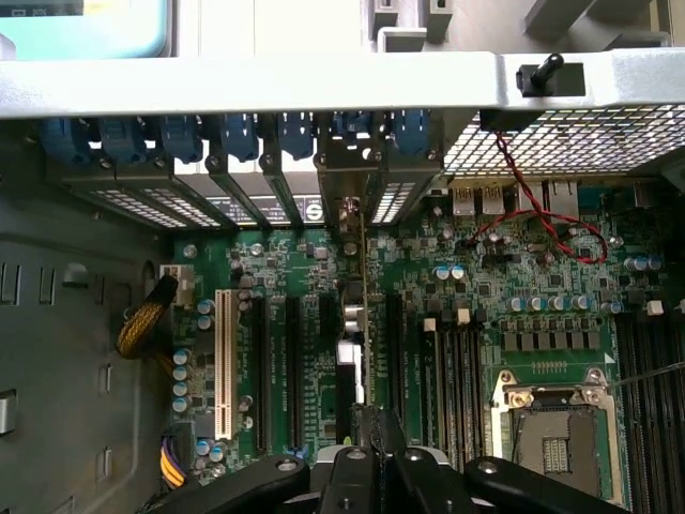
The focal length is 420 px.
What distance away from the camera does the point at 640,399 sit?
0.256 m

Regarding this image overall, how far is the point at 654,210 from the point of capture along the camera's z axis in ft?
0.883

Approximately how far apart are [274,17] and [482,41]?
0.487ft

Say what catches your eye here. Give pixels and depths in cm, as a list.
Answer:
- gpu [362, 320]: 18.8 cm
- green motherboard [535, 300]: 25.4 cm

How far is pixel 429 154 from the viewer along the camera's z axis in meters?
0.158

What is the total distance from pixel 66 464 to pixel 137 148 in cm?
12.9

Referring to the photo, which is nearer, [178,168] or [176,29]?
[178,168]

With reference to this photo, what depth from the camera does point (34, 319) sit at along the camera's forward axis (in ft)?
0.499

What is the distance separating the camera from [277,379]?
10.06 inches

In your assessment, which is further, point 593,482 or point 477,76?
point 593,482

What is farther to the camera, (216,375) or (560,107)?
(216,375)

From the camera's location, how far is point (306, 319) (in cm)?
26.0

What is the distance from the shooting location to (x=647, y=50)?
12.0 cm

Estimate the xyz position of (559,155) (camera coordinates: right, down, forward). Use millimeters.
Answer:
(106, -52, 205)

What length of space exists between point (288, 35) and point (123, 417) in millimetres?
264

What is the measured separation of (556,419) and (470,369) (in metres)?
0.060

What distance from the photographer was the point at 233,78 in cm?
11.7

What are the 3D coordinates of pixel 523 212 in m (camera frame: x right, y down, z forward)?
(0.093, -0.025, 0.215)
